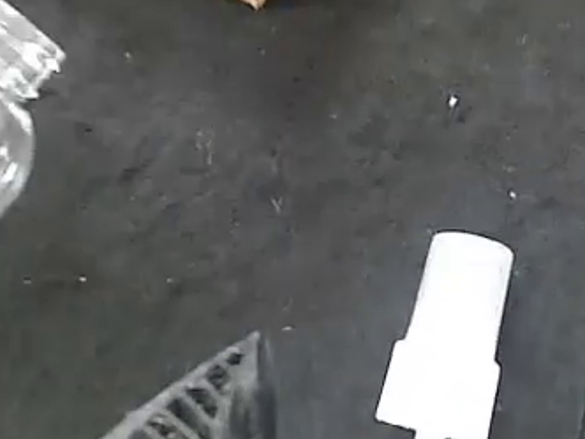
Q1. I'd like the distance from the camera to point 580,364.
(A) 7 inches
(B) 14 inches
A1. (A) 7 inches

Q2. How far is point 120,348 from where the picture was taken?
(A) 19 inches
(B) 7 inches
(C) 12 inches
(D) 4 inches
A2. (B) 7 inches

Q3. What's the z-distance of point 175,122 from the camera?
(A) 8 inches
(B) 4 inches
A3. (A) 8 inches

